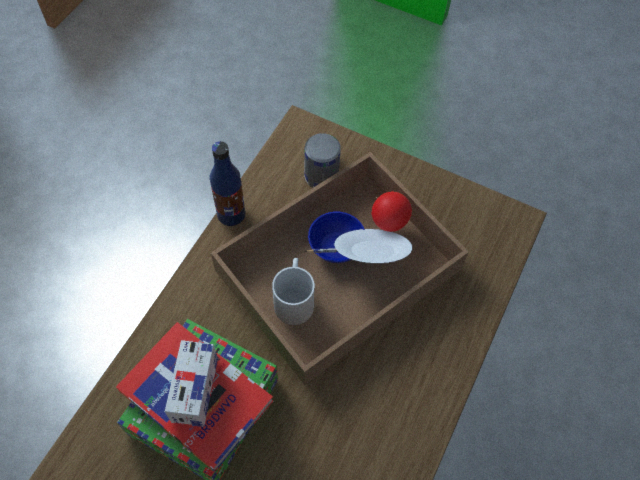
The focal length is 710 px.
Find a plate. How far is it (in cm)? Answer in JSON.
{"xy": [373, 246], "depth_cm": 138.8}
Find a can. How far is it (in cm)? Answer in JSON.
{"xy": [321, 158], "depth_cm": 143.6}
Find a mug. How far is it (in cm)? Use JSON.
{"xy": [293, 291], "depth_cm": 140.2}
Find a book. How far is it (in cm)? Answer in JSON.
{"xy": [224, 405], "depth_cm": 118.6}
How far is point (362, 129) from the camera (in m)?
2.665
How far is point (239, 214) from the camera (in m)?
1.457
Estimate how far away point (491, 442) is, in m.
2.101
